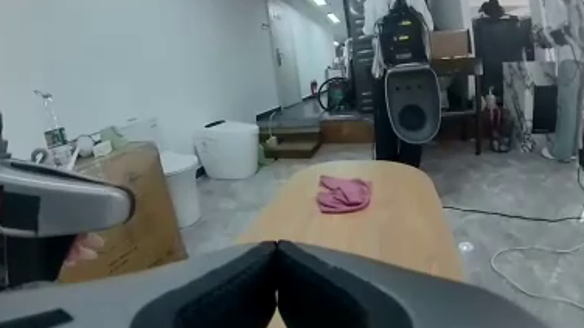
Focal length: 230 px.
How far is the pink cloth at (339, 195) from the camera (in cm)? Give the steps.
Physical size ≈ 15.8 cm
Endpoints: (317, 195), (371, 195)
Size in pixels = 371 - 317 = 54 px
Distance from the camera = focal length * physical size / size in pixels = 230 * 15.8 / 54 = 67.3 cm
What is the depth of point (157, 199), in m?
0.94
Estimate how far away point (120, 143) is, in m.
0.98
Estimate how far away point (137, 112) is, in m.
1.66
